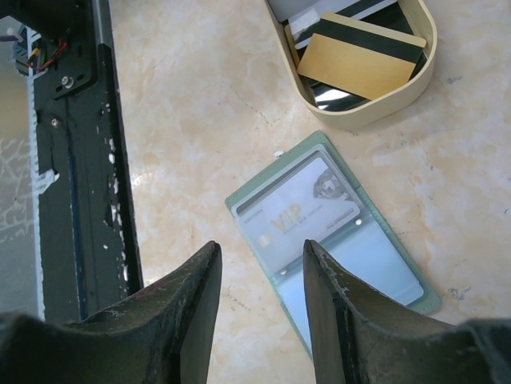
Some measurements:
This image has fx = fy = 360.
Along the image's vertical axis, the tan tray at x=352, y=118 is displaced from the sage-green card holder at x=303, y=201 in this direction: up.
The gripper lines up with the tan tray at x=352, y=118 by moving to the right.
Best lateral move for the gripper to line up with the sage-green card holder at x=303, y=201: right.
